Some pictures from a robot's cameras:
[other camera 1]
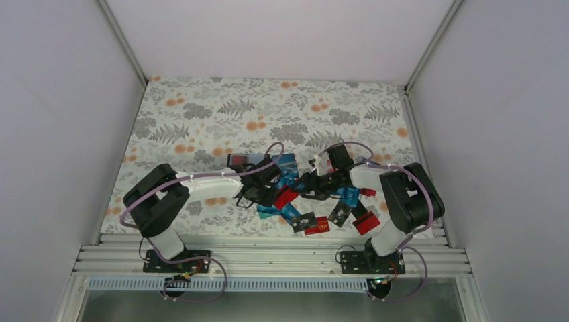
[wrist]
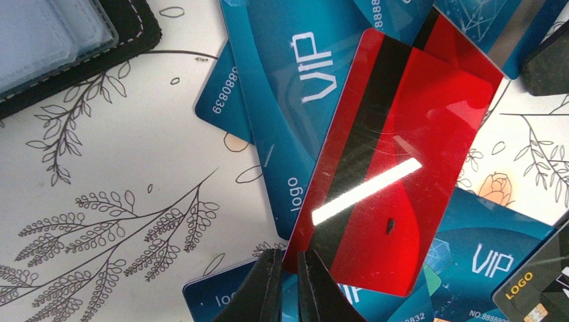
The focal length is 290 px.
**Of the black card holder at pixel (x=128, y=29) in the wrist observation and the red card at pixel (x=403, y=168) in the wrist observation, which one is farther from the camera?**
red card

